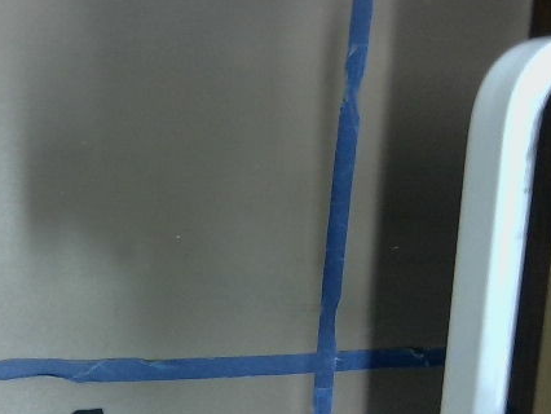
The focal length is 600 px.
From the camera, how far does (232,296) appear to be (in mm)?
273

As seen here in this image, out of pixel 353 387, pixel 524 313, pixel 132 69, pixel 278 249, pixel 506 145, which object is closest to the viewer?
pixel 506 145

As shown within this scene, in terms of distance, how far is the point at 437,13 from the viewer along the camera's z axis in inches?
11.09

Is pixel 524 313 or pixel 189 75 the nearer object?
pixel 524 313

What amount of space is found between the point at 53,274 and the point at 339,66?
154mm

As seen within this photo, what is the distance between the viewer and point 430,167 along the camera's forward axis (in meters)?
0.293

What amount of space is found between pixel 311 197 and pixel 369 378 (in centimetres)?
9.8

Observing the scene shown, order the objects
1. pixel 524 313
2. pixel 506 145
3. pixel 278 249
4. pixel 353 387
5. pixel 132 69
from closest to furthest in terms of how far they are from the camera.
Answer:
pixel 506 145 < pixel 524 313 < pixel 132 69 < pixel 278 249 < pixel 353 387

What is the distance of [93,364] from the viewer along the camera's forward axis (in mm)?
258

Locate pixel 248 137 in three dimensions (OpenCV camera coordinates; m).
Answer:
(-0.012, -0.030, 0.264)

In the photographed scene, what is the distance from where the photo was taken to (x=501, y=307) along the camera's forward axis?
156 mm

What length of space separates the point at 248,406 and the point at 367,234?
0.326 ft

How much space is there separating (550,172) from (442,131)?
3.82 inches

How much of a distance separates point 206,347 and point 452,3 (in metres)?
0.195

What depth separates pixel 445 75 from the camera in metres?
0.288

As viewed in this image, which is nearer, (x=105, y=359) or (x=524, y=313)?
(x=524, y=313)

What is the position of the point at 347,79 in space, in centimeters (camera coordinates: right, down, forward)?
(3.2, -5.8, 27.3)

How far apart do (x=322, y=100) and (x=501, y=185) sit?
0.127 metres

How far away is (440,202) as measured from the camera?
0.298 meters

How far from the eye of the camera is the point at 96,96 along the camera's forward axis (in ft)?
0.790

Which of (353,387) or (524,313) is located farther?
(353,387)

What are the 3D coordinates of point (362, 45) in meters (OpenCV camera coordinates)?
(0.039, -0.073, 0.273)

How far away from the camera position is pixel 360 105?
0.910ft
